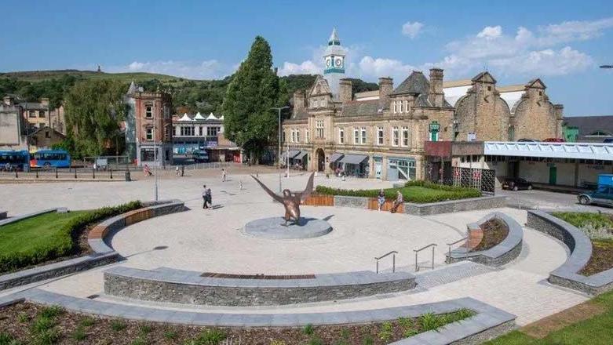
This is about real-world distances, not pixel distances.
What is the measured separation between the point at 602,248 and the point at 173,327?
1739 cm

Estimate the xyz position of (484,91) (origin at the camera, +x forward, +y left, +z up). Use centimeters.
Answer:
(4878, -1888, 861)

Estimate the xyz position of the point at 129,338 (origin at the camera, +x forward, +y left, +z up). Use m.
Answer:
(10.95, 4.22, -3.95)

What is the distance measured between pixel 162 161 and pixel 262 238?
48643 millimetres

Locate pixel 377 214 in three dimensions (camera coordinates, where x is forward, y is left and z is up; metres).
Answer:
(29.81, -4.57, -2.72)

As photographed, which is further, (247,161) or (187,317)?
(247,161)

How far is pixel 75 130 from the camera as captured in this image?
212ft

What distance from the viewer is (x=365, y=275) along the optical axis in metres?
15.0

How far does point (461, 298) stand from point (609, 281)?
5216 mm

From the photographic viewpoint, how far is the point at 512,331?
11.6m

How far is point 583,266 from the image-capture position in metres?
16.2

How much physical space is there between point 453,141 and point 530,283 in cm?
3036

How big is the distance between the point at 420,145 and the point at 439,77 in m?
7.22

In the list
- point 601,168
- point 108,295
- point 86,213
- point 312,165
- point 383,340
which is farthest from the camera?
point 312,165

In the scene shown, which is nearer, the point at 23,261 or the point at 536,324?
the point at 536,324

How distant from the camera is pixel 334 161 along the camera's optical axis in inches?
2272

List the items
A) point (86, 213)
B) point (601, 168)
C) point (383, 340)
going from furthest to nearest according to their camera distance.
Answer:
1. point (601, 168)
2. point (86, 213)
3. point (383, 340)

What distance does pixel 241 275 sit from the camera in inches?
637

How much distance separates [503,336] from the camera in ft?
37.2

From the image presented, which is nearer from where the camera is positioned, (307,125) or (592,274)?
(592,274)

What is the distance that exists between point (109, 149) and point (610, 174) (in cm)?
6129

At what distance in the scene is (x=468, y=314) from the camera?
38.9 feet

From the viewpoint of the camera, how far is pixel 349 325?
452 inches
